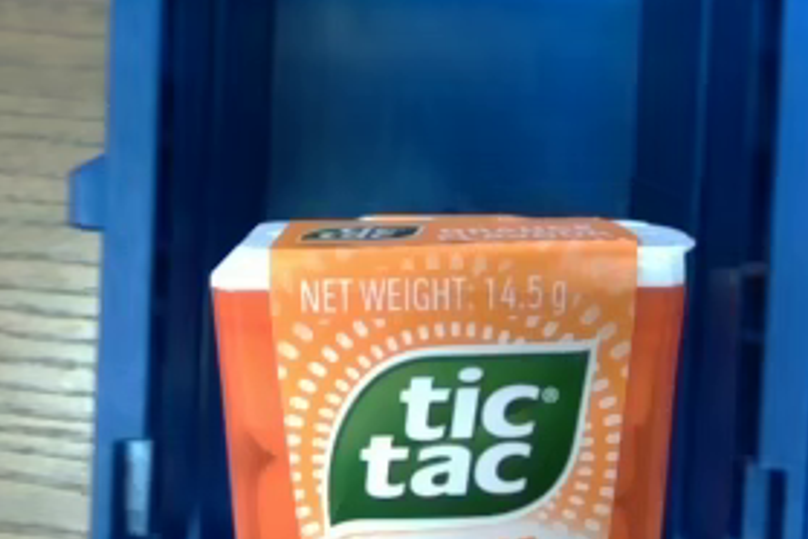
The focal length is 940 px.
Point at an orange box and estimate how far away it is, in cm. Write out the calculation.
Pixel: (447, 346)
Opposite edges: (238, 533), (658, 533)
Apparent size = 658 - 238 = 420 px
True size ≈ 3.5 cm
Depth = focal length × true size / apparent size = 940 × 3.5 / 420 = 7.8 cm
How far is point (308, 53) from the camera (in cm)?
20.7
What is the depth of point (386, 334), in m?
0.074
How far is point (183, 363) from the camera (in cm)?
14.4
